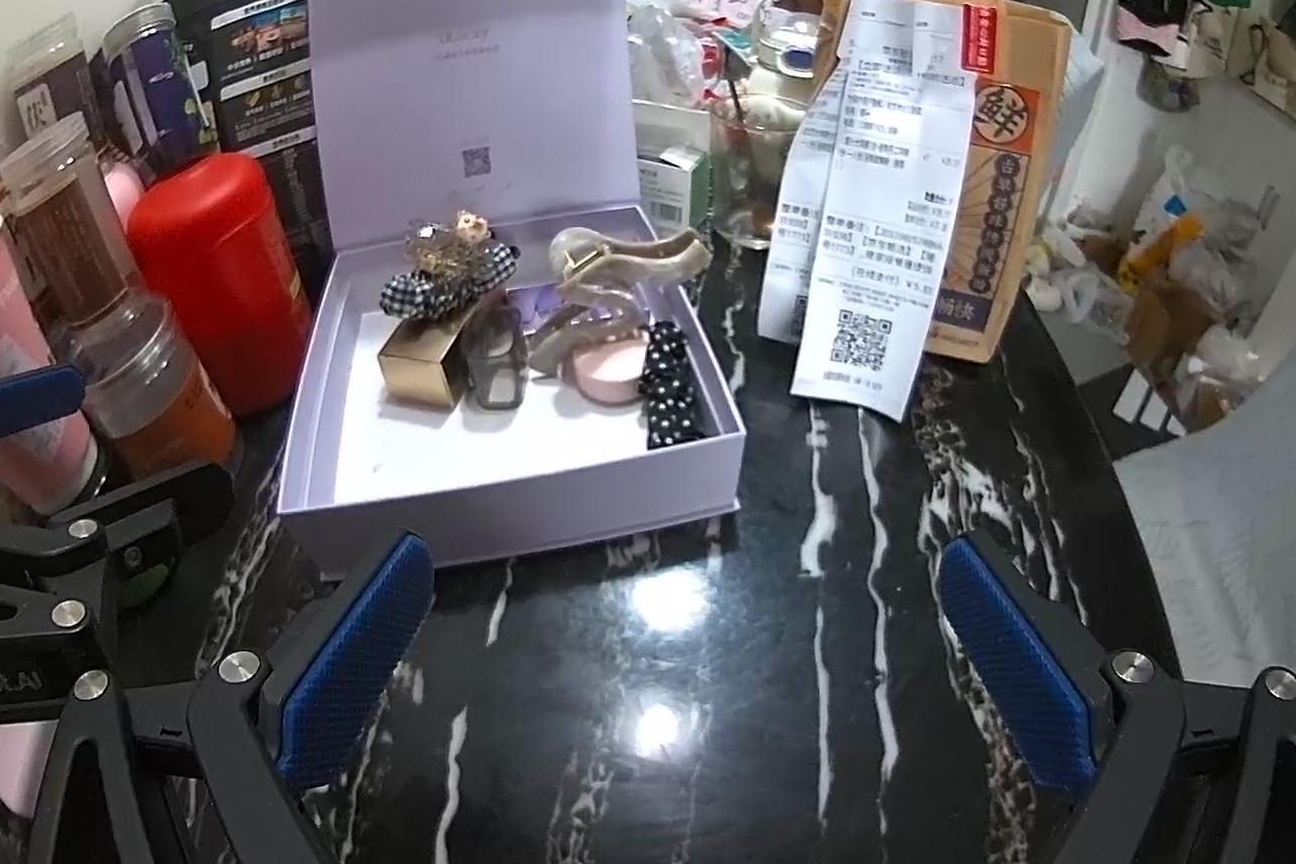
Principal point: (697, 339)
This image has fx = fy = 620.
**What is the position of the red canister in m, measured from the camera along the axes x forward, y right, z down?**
(0.258, -0.263, -0.064)

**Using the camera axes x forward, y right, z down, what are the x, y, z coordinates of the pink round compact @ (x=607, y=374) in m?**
(0.346, -0.045, 0.013)

